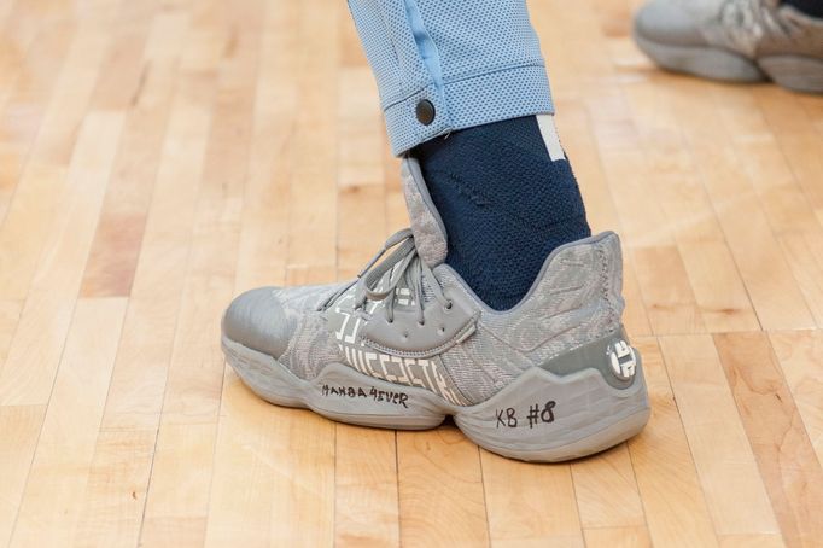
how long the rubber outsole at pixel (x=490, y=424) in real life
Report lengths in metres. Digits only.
0.30

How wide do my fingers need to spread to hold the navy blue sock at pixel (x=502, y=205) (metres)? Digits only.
0.10

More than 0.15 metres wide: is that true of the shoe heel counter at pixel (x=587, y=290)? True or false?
False.

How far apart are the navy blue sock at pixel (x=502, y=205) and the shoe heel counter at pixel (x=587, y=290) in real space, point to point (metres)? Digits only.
0.09

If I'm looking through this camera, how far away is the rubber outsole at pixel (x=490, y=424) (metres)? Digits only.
1.52

